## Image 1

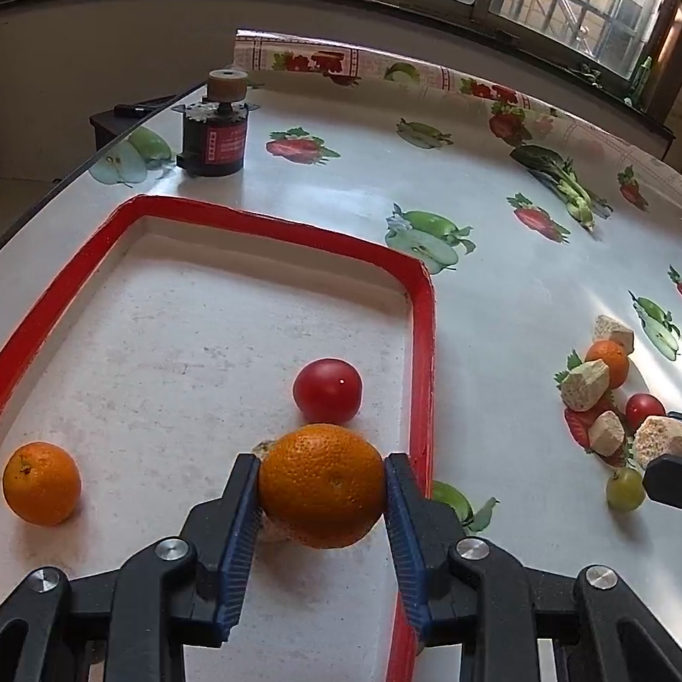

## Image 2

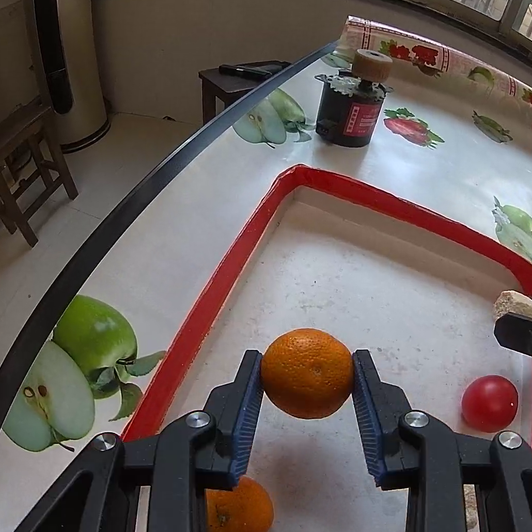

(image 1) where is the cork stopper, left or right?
Left.

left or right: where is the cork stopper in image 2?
Right.

